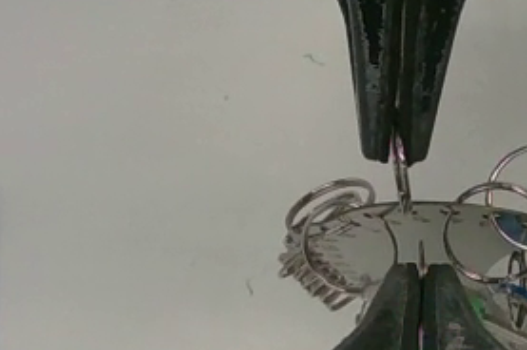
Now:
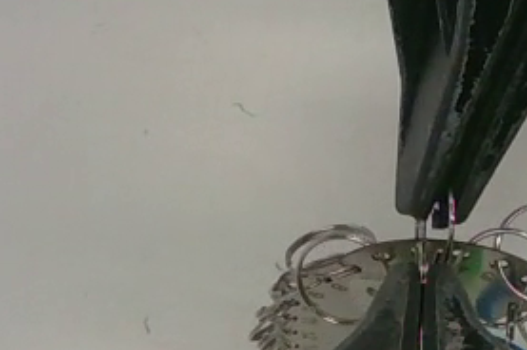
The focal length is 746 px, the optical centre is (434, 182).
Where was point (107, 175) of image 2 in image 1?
[197, 146]
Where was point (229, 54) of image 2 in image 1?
[293, 5]
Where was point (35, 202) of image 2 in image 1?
[139, 181]
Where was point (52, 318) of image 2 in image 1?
[167, 289]
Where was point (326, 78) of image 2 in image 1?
hidden
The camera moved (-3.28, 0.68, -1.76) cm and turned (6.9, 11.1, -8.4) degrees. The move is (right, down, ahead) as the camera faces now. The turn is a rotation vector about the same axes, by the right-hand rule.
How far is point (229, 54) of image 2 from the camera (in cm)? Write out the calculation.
In image 1: (293, 5)
Lens distortion: small
With the camera's turn undone = (293, 5) rotated by (-6.9, -11.1, 8.4) degrees = (164, 61)
Parallax in x = 164 − 229 = -65 px
Pixels from centre = 164 − 434 = -270 px
Depth = (focal length × move right − pixels from centre × move ahead) / parallax = (746 × (-3.28) − (-270) × (-1.76)) / (-65) = (-2446.88 − 475.2) / (-65) = -2922.08 / (-65) = 45.0 cm
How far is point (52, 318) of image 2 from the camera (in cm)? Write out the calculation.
In image 1: (167, 289)
Lens distortion: small
With the camera's turn undone = (167, 289) rotated by (-6.9, -11.1, 8.4) degrees = (-41, 341)
Parallax in x = -41 − 52 = -93 px
Pixels from centre = -41 − 434 = -475 px
Depth = (focal length × move right − pixels from centre × move ahead) / parallax = (746 × (-3.28) − (-475) × (-1.76)) / (-93) = (-2446.88 − 836) / (-93) = -3282.88 / (-93) = 35.3 cm
